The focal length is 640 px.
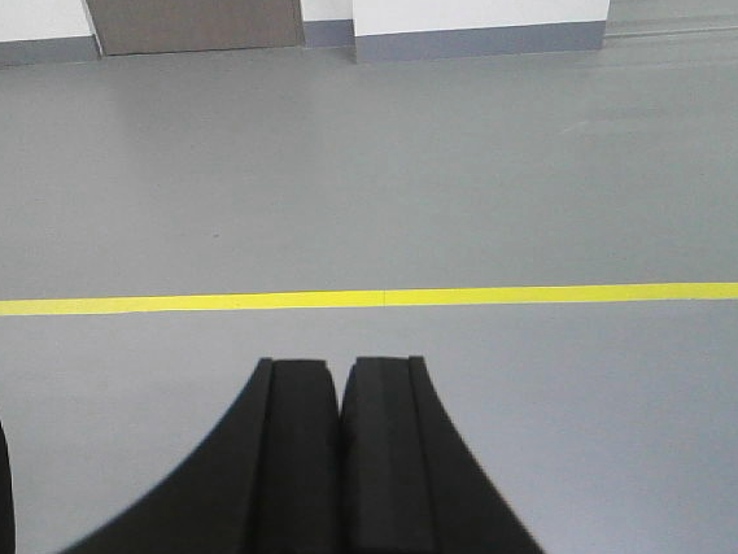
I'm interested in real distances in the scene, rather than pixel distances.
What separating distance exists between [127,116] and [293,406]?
2484mm

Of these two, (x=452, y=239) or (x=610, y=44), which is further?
(x=610, y=44)

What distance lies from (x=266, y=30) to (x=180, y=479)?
9.533 ft

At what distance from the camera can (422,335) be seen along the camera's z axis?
4.456 ft

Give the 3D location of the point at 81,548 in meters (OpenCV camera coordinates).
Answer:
(-0.036, 0.034, 0.081)

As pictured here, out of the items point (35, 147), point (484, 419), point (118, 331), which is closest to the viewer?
point (484, 419)

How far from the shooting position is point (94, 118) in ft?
7.71

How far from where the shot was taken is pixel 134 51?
9.346ft

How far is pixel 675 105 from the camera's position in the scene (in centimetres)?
207.1

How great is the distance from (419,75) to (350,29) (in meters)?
0.50

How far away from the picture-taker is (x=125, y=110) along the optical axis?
2380 mm

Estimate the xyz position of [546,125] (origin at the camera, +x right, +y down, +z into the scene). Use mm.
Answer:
(560, -480, 2038)

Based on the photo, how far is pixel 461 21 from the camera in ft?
8.03

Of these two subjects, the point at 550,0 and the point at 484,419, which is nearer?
the point at 484,419

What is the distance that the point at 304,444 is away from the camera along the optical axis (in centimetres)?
10.4

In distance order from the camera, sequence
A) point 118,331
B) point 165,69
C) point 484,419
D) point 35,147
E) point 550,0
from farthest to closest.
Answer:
point 165,69 → point 550,0 → point 35,147 → point 118,331 → point 484,419

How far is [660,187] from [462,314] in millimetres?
722

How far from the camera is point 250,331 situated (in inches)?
55.13

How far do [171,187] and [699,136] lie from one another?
156.5 centimetres

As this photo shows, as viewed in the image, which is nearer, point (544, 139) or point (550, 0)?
point (544, 139)

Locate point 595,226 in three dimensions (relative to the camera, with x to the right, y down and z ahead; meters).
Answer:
(0.557, -0.126, 1.609)

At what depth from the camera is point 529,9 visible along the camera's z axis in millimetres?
2411

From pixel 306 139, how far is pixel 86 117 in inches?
36.05
